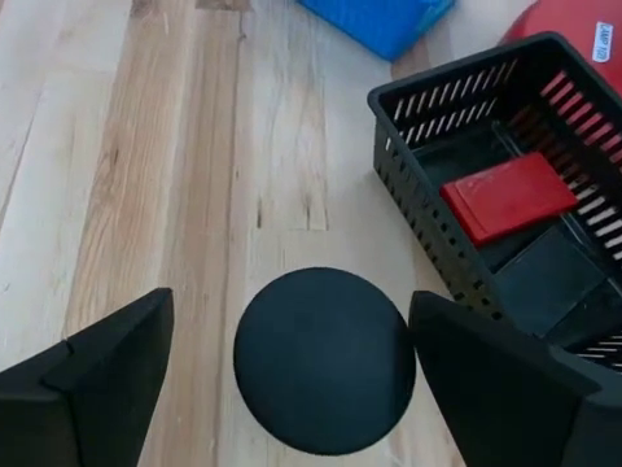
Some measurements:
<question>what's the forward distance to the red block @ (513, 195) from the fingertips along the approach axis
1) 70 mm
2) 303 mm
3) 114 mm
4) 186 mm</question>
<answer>3</answer>
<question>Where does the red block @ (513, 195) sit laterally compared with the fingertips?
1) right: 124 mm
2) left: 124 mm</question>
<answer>1</answer>
